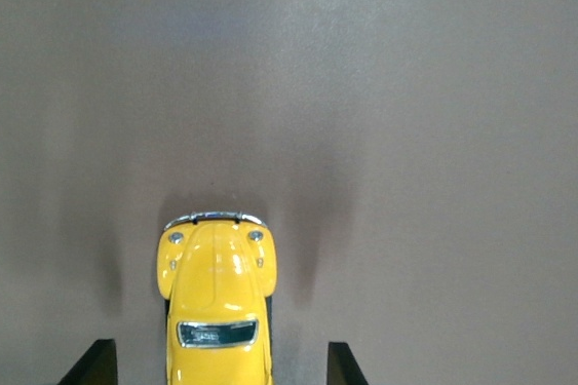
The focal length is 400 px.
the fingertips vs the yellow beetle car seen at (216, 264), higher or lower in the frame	lower
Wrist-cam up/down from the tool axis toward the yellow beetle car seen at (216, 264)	up
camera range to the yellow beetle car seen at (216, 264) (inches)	5.6
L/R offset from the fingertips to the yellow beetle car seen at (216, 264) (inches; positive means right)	-0.1
